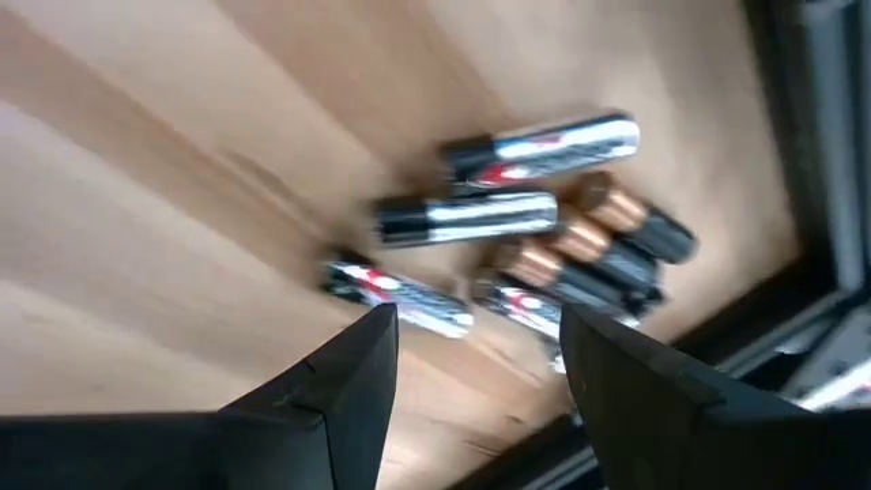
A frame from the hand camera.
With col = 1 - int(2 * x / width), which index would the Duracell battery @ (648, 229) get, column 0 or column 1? column 0
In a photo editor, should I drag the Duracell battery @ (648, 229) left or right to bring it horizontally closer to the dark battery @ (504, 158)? left
